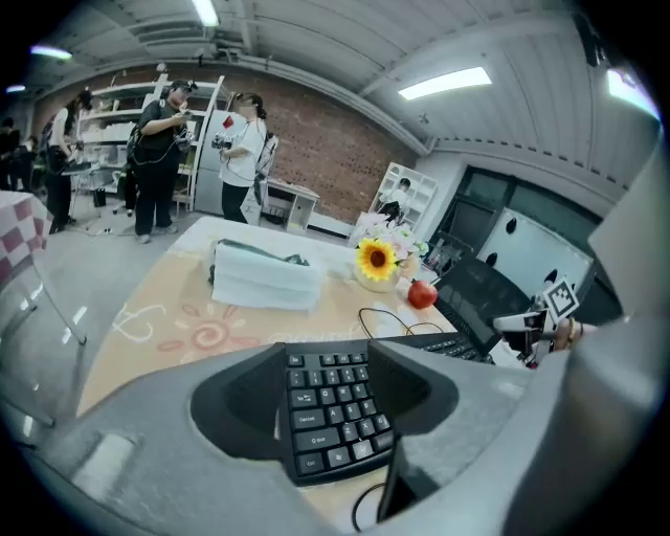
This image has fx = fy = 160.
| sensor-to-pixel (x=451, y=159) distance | 7.7 ft. |
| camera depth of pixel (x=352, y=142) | 8.6 ft. |
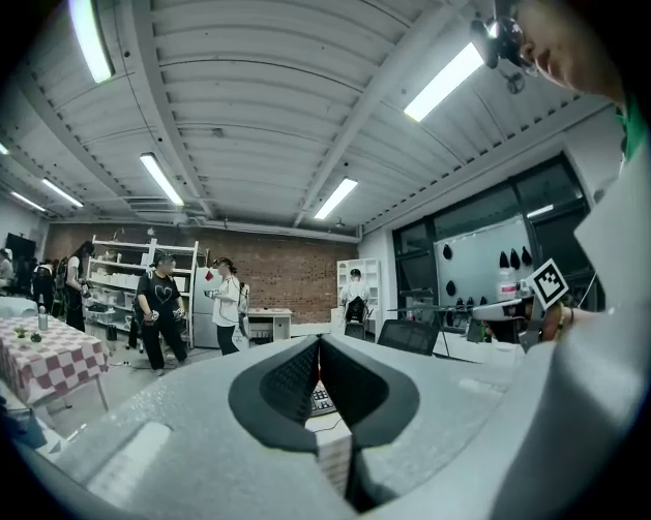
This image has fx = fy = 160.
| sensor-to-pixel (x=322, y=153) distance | 6.0 ft. |
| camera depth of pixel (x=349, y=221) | 13.2 ft. |
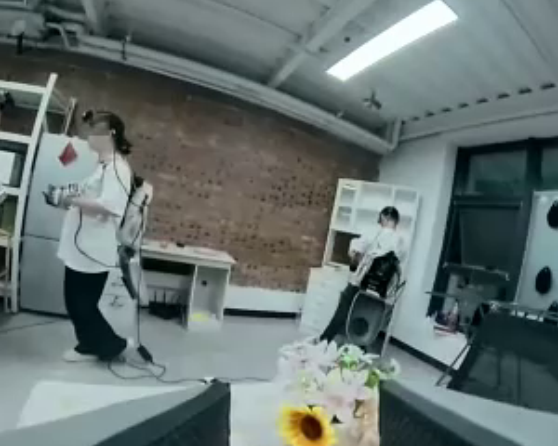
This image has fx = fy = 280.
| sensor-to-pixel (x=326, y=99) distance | 11.6 ft. |
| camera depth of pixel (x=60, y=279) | 7.0 ft. |
